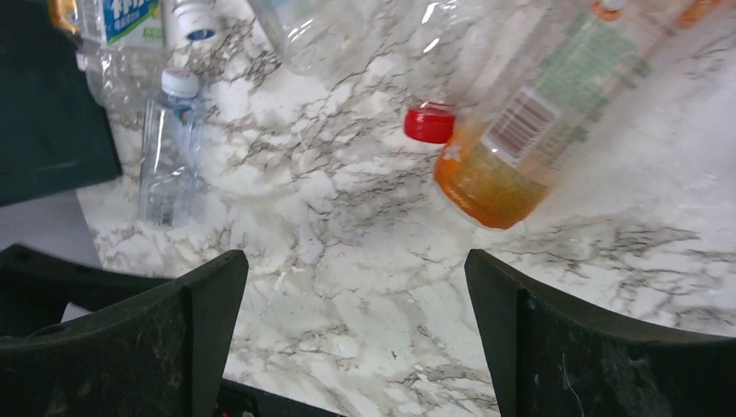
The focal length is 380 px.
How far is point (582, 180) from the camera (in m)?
0.23
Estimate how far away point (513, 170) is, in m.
0.19
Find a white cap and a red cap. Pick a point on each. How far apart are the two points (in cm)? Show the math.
White cap: pixel (180, 83), depth ~ 35.6 cm
Red cap: pixel (429, 122), depth ~ 22.7 cm
Difference in the image plane ~ 22.7 cm
Depth difference = 35.6 - 22.7 = 12.9 cm
Distance = sqrt(difference in the image plane**2 + depth difference**2) = sqrt(22.7**2 + 12.9**2) = 26.1 cm
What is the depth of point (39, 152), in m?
0.44
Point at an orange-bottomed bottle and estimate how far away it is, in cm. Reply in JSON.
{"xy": [512, 148], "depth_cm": 18.9}
